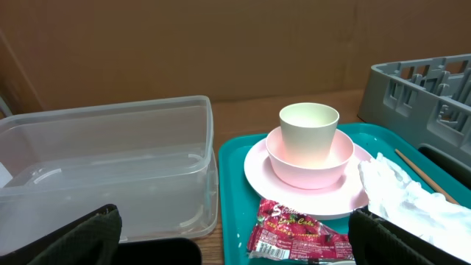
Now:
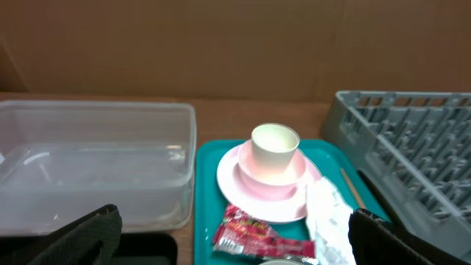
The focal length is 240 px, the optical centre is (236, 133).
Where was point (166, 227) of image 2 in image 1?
[189, 235]
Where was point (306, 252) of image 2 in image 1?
hidden
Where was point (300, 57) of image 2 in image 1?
[321, 40]
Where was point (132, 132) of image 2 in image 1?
[145, 137]
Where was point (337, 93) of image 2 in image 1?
[373, 67]
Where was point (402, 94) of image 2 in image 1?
[454, 57]
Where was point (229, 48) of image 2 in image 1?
[242, 42]
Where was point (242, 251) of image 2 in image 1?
[288, 256]
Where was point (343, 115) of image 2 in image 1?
[385, 88]
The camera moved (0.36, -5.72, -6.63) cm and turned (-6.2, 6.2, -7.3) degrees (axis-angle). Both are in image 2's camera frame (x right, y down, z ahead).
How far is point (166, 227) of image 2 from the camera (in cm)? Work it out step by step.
Same point in image 1: (189, 235)
Lens distortion: small
Corrected for the turn = (189, 235) rotated by (6.2, -6.2, 7.3) degrees = (153, 200)
Disparity in y = 200 - 227 = -27 px
Pixels from centre = 200 - 133 = 67 px
Depth = (focal length * move down - pixels from centre * move ahead) / disparity = (240 * (-5.72) - 67 * (-6.63)) / (-27) = (-1372.8 - (-444.21)) / (-27) = -928.59 / (-27) = 34.4 cm
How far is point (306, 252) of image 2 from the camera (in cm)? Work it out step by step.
Same point in image 1: hidden, so can't triangulate
Depth ~ 29.7 cm
